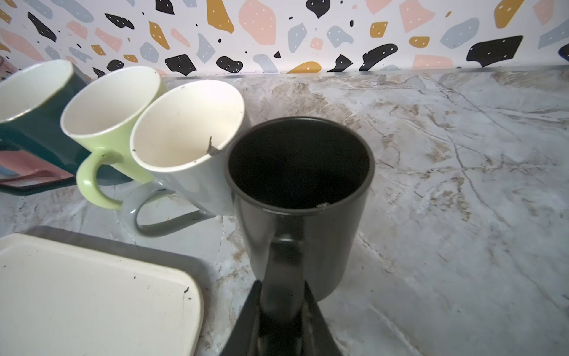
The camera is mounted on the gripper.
- Hit the white mug @ <184, 130> sideways toward the farthest side edge of the frame. Which way is that, right or left? Answer in JSON.
- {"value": "right"}
- If the gripper must move away from the white mug @ <184, 130>, should it shift right or left in this view? Answer in JSON.
- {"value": "right"}
- Turn the image a quarter turn anticlockwise: which of the white mug @ <184, 130> or the handle @ <151, 190> is then nearer the right-hand edge? Answer in JSON.
- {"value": "the handle"}
- If the handle @ <151, 190> is the target, which direction of camera turn would correct the aim, right or left? Answer in JSON.
- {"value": "left"}
- With the gripper at the image centre, which of its sides is more likely to bump the handle @ <151, 190>, right or left? Answer in JSON.
- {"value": "left"}
